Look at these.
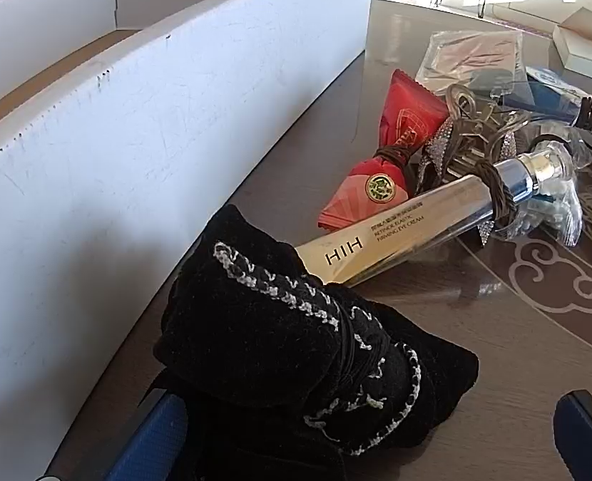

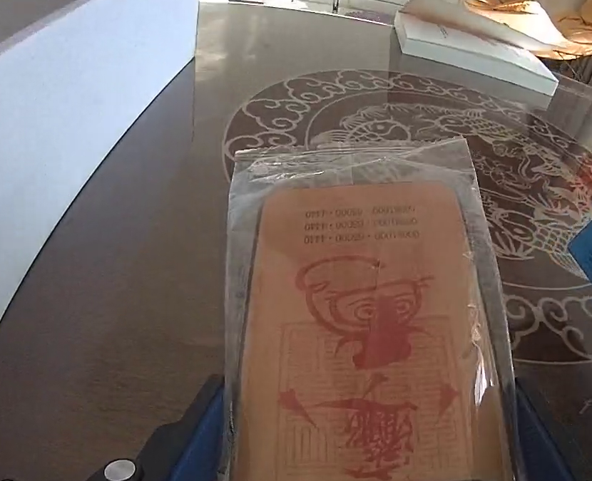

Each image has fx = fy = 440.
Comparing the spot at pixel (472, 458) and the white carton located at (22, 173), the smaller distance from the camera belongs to the spot at pixel (472, 458).
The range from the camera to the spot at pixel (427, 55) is 45 cm.
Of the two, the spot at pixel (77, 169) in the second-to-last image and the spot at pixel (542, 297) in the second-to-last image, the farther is the spot at pixel (542, 297) in the second-to-last image.
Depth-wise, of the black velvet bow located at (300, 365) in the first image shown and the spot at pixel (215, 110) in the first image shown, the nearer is the black velvet bow located at (300, 365) in the first image shown.
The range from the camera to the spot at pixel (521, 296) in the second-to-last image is 18 cm.
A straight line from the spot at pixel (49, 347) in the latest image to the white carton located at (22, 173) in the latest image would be 7 cm long.
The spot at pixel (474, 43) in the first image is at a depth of 36 cm.
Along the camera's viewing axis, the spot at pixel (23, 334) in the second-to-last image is 11 cm out.
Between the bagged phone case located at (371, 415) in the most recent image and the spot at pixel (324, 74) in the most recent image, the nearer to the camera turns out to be the bagged phone case located at (371, 415) in the most recent image.
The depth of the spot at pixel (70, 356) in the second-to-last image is 14 cm.
